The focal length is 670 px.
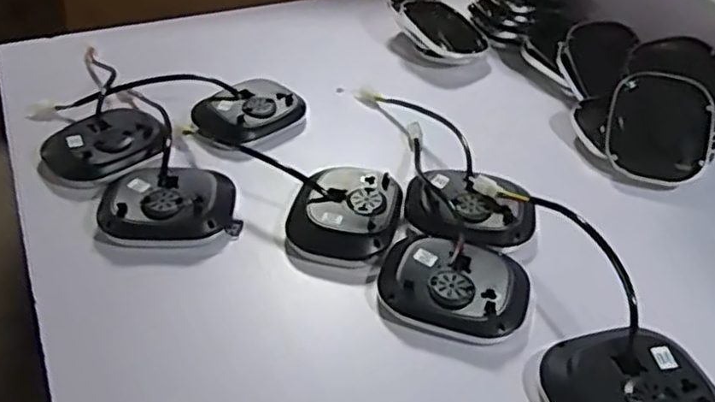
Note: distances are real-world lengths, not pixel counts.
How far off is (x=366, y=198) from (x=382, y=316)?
0.131 metres

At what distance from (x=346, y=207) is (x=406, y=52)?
42.2cm

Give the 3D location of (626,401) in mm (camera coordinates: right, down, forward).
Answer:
(215, 160, 537)

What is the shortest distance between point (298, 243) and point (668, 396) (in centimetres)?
35.6

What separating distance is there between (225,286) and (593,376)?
34.9 cm

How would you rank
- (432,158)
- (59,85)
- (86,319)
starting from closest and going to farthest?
(86,319) < (432,158) < (59,85)

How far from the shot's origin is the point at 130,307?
63.6 cm

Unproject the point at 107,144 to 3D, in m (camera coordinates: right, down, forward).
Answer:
(-0.287, -0.064, 0.760)

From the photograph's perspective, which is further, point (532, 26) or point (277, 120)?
point (532, 26)

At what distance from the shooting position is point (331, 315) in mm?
644

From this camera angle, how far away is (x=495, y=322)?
60.1 cm

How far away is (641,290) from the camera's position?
2.487 feet

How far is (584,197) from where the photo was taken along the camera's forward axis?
80.9 centimetres

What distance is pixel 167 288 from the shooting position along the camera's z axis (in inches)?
25.81

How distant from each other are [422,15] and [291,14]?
0.721 feet

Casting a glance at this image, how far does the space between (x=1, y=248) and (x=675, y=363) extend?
4.956ft

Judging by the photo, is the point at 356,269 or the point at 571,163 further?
the point at 571,163

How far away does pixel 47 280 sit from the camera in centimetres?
63.8

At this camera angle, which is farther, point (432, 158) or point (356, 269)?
point (432, 158)

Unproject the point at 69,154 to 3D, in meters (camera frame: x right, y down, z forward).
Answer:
(-0.324, -0.052, 0.746)

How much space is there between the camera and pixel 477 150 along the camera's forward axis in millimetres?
889

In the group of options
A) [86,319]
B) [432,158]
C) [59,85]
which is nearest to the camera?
[86,319]

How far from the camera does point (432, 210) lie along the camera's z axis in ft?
2.320
